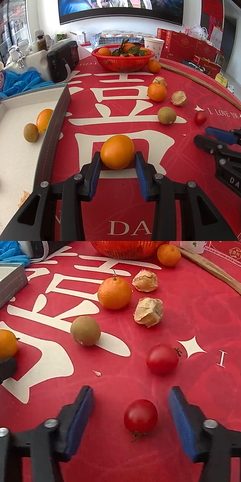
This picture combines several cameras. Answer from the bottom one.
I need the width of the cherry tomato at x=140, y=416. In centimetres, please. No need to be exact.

2cm

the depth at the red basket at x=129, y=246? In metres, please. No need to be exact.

0.23m

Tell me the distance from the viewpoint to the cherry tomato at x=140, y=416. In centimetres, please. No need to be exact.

10cm

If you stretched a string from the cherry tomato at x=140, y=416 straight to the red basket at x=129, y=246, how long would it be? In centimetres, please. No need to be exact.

23cm

